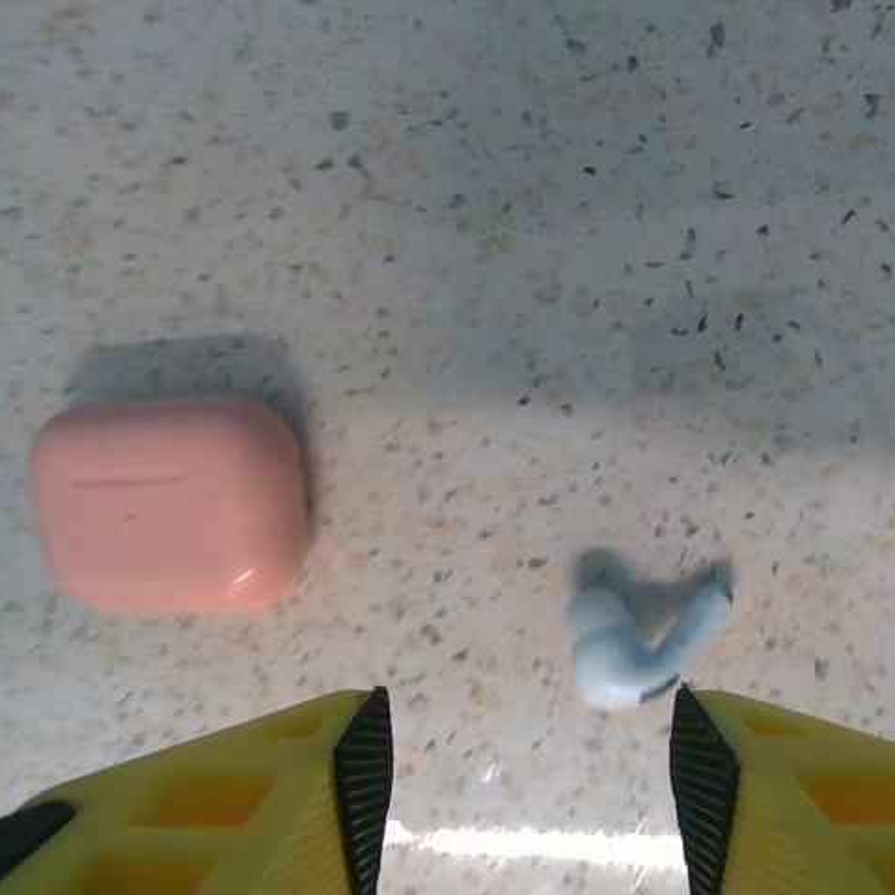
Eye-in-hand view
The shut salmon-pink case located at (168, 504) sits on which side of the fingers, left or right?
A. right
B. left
B. left
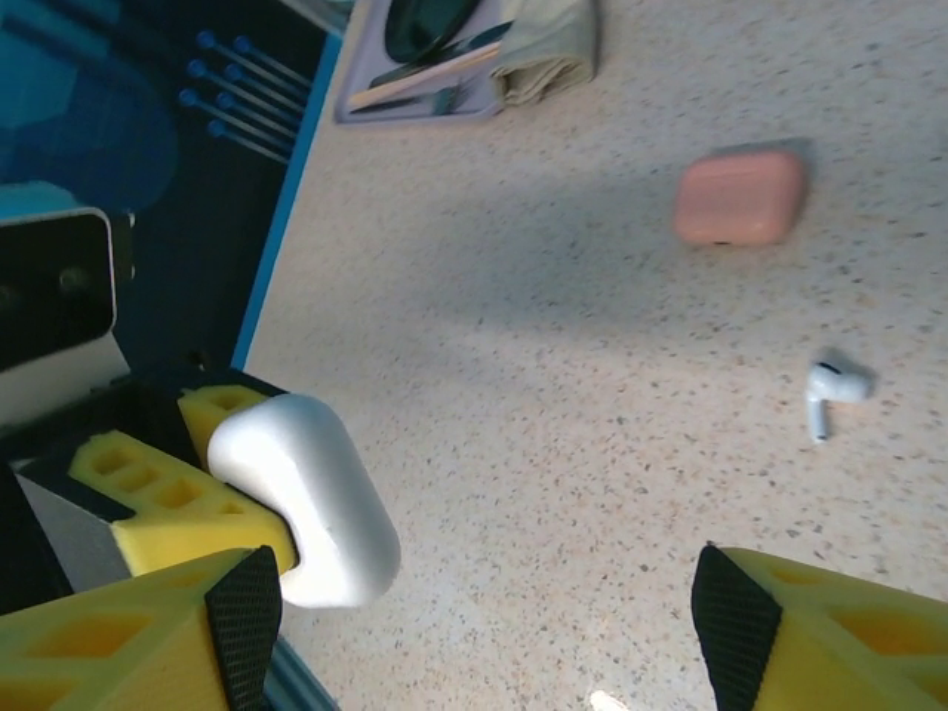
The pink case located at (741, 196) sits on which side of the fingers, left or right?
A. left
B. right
B. right
